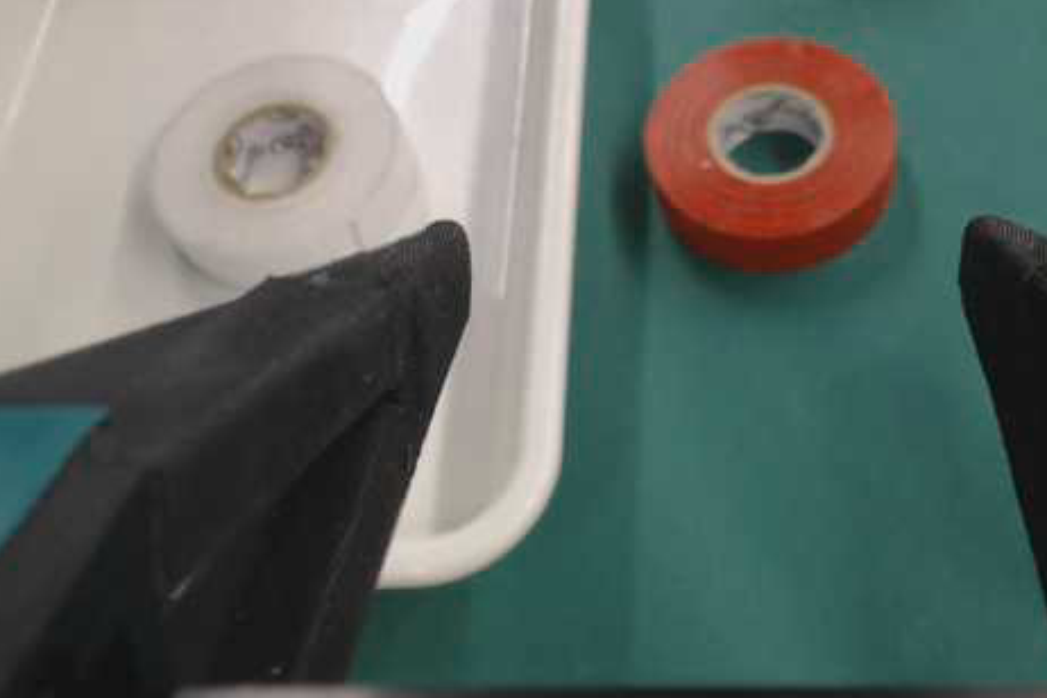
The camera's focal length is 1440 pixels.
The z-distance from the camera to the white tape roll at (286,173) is 17.5 inches.
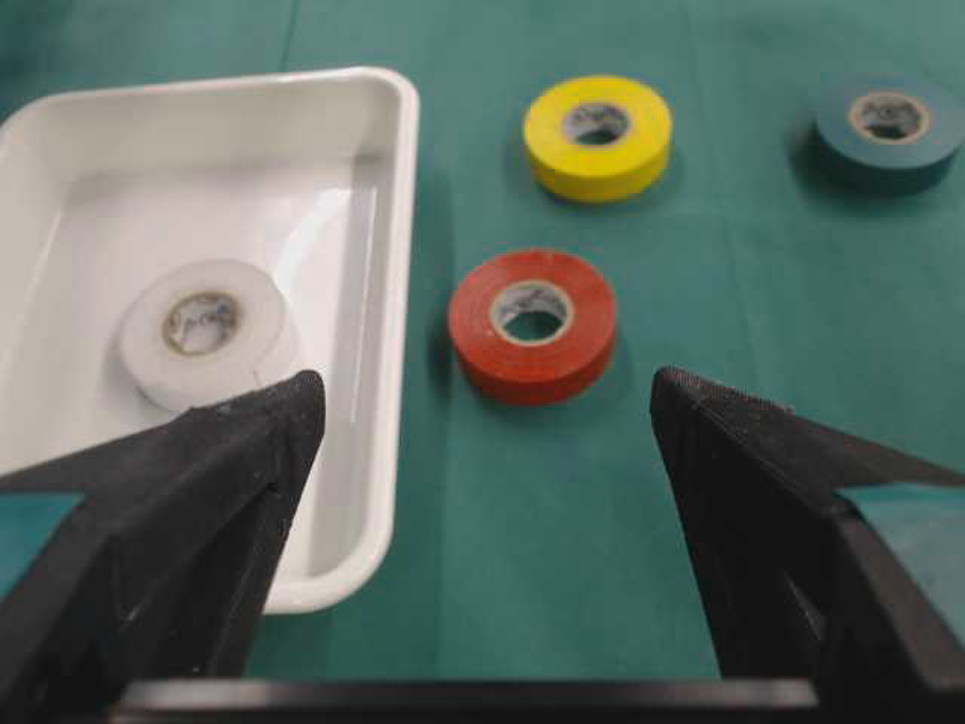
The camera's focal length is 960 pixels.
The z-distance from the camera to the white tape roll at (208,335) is 17.6 inches.
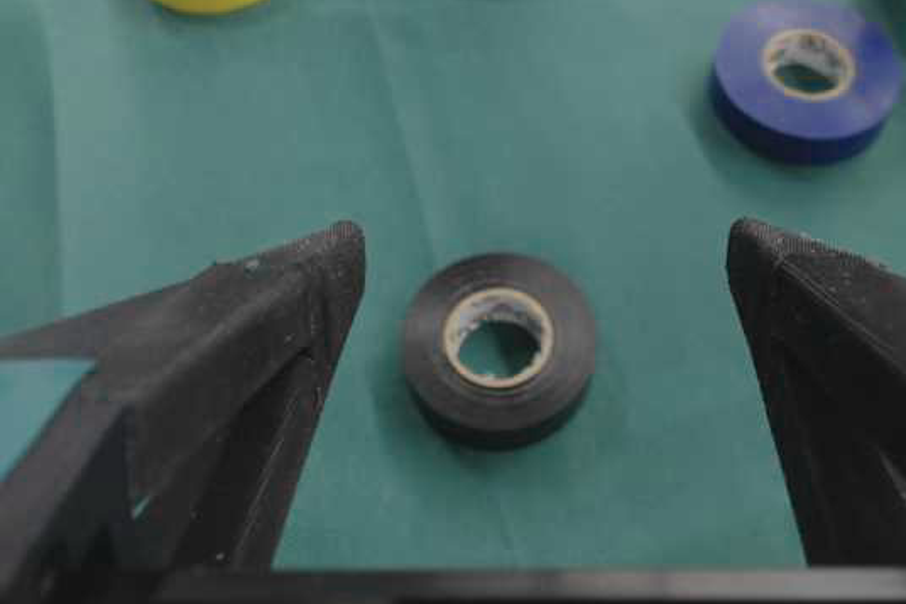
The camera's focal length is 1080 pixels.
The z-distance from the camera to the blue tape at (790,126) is 16.7 inches.
